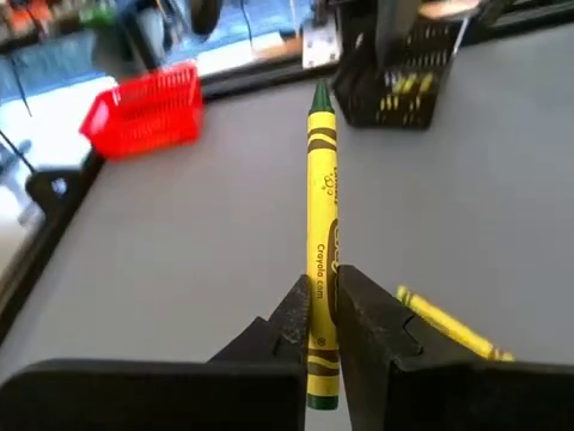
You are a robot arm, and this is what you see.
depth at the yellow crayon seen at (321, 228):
11cm
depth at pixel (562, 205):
30cm
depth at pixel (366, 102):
40cm
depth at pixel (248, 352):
6cm
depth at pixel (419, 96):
37cm
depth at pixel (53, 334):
32cm
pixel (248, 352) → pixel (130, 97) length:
56cm
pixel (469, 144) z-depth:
37cm
